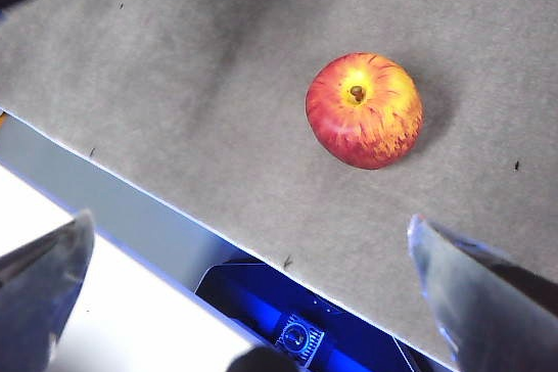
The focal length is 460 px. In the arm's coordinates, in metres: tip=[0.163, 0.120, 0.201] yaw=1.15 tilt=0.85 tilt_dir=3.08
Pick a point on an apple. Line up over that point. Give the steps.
Apple: at (365, 109)
Spot straight below the gripper: (361, 290)
Gap right in the image ~ 0.021 m
Gap up in the image ~ 0.094 m
Image right, in the arm's axes = (cos(yaw), sin(yaw)) = (cos(1.15), sin(1.15)) = (0.408, 0.913)
Image up, in the arm's axes = (-sin(yaw), cos(yaw)) = (-0.913, 0.408)
Move = gap right * image right + gap up * image up = 0.021 * (0.408, 0.913) + 0.094 * (-0.913, 0.408) = (-0.077, 0.058) m
Target = tip + move = (0.163, 0.120) + (-0.077, 0.058) = (0.086, 0.178) m
Length of the move = sqrt((-0.077)**2 + 0.058**2) = 0.096 m
Lined up already (within 0.02 m)? 0.096 >= 0.02, so no
